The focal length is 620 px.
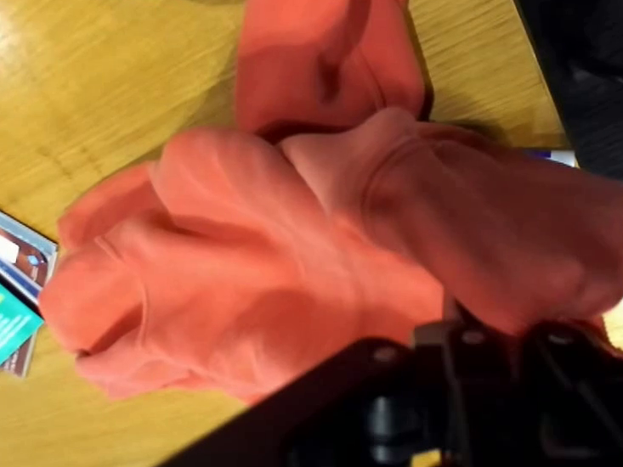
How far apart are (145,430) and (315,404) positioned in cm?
68.3

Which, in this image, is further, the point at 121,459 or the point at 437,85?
the point at 121,459

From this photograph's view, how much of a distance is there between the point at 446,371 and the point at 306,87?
0.315 meters

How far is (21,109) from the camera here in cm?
54.9

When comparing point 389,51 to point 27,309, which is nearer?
point 389,51

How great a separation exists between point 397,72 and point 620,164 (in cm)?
95.0

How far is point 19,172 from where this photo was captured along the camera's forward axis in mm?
586

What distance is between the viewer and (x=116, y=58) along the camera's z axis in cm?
49.6

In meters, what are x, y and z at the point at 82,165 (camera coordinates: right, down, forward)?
(-0.196, -0.058, 0.560)

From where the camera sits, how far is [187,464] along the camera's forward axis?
0.303 feet

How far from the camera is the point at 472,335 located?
0.124 meters

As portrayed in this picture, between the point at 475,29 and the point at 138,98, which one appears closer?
the point at 475,29

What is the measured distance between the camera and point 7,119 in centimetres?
55.8

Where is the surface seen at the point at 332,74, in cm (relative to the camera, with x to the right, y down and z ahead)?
(1.5, -10.5, 41.4)

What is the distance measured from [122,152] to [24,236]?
0.150 m

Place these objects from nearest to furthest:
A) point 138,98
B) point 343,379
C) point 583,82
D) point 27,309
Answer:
point 343,379 < point 138,98 < point 27,309 < point 583,82

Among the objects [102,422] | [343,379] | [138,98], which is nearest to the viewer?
[343,379]

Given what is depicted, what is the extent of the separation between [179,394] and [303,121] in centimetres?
39.3

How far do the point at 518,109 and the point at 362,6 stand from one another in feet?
0.412

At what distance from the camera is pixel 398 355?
0.119 m

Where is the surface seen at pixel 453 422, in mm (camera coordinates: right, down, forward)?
(22, 29, 94)

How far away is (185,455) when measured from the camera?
94mm

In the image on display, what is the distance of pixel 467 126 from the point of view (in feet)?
1.418
